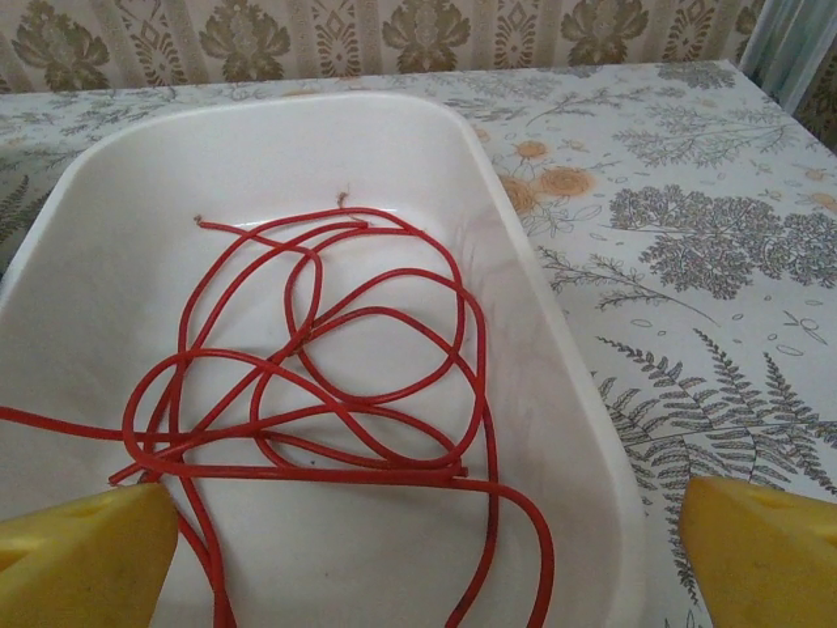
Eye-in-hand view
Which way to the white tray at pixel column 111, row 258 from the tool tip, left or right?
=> I'd say left.
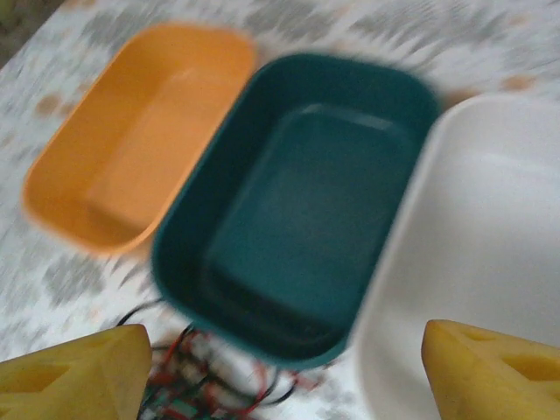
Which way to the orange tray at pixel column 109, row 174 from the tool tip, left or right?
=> I'd say left.
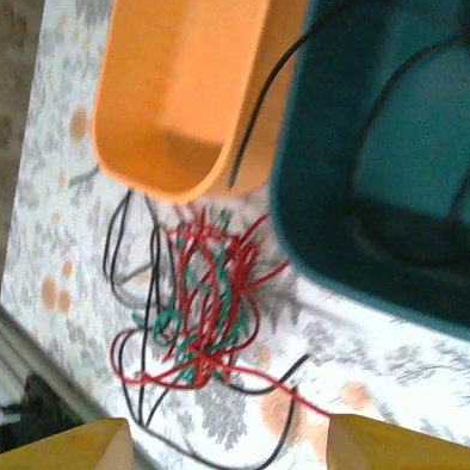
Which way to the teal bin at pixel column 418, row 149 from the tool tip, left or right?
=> I'd say right.
